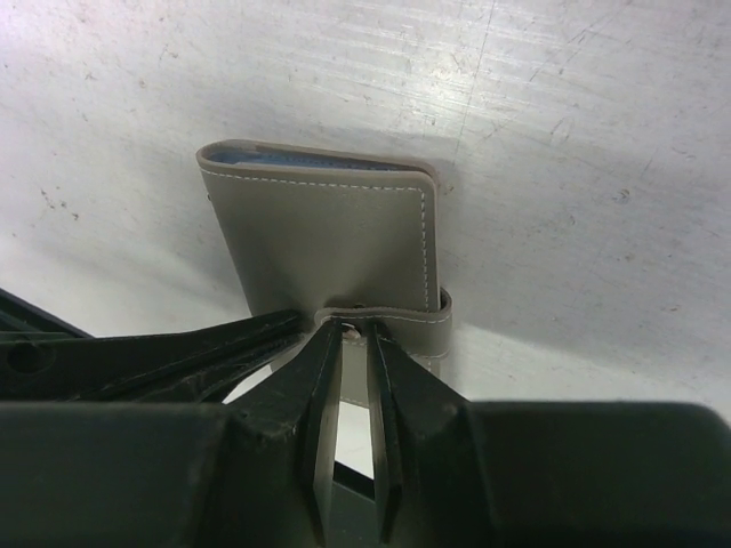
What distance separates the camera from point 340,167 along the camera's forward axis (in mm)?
131

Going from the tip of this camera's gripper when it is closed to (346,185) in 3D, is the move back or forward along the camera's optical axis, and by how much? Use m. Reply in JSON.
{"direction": "back", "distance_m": 0.032}

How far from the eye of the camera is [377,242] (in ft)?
0.41

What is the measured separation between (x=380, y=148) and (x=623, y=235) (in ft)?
0.22

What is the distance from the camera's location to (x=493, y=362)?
157mm

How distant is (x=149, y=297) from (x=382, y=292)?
0.492 feet

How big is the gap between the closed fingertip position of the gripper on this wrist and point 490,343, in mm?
46

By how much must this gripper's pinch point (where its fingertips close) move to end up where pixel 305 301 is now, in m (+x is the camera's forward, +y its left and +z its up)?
(0.007, 0.017, 0.008)

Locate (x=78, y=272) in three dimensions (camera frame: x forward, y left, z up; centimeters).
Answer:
(25.1, 16.0, 0.0)

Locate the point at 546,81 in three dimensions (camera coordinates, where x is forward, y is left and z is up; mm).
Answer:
(98, -40, 42)

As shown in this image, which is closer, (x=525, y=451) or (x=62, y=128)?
(x=525, y=451)

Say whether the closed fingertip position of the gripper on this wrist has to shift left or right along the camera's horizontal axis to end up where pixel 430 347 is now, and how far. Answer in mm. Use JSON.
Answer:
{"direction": "right", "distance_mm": 25}

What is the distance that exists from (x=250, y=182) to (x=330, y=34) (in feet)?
0.15

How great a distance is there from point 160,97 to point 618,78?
0.13 meters

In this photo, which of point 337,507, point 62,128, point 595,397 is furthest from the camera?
point 337,507

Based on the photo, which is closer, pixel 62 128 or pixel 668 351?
pixel 668 351

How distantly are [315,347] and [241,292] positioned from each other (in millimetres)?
93

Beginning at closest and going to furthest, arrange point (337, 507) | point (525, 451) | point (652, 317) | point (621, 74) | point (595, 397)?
1. point (525, 451)
2. point (621, 74)
3. point (652, 317)
4. point (595, 397)
5. point (337, 507)

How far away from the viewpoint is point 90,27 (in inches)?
5.57

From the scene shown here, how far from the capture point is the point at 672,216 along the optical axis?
104 mm

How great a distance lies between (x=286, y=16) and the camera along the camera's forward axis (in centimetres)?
11.3

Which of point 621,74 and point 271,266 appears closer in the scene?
point 621,74

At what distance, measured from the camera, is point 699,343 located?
0.12 m

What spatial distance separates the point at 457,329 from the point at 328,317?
0.145ft

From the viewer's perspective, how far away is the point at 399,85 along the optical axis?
4.41 inches

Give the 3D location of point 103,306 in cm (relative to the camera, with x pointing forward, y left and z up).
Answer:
(26.5, 15.4, -2.0)

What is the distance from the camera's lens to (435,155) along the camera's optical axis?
11.9 cm
